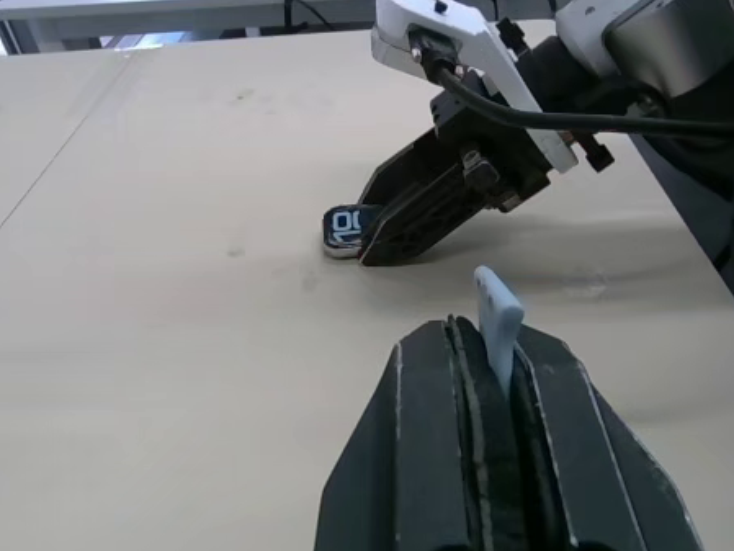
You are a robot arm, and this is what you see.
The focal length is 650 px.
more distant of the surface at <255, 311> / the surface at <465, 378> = The surface at <255, 311>.
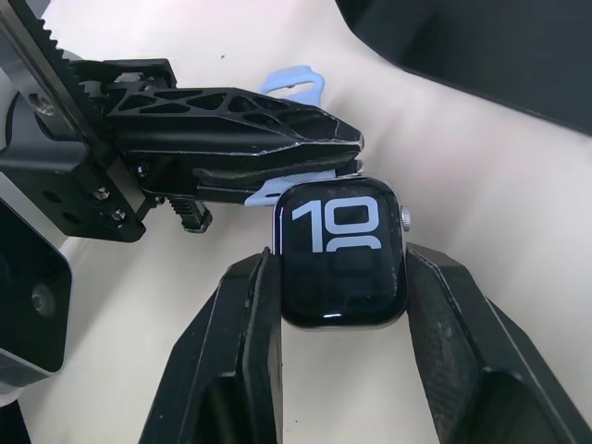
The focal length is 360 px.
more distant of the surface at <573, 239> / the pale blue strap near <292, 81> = The pale blue strap near <292, 81>.
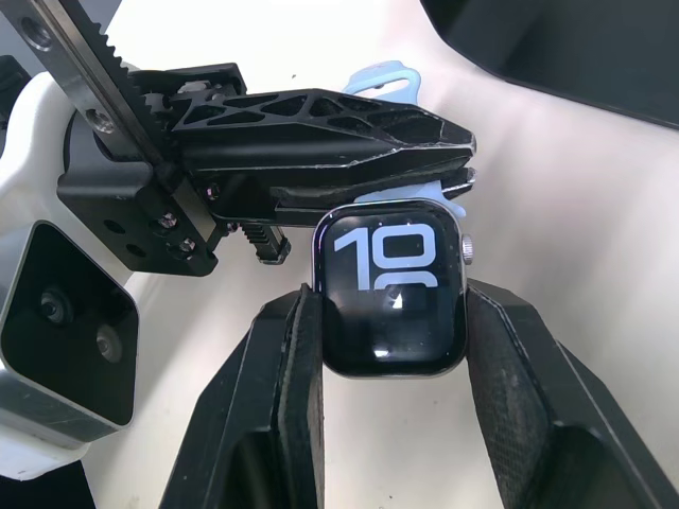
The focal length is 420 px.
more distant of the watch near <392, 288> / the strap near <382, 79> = The strap.
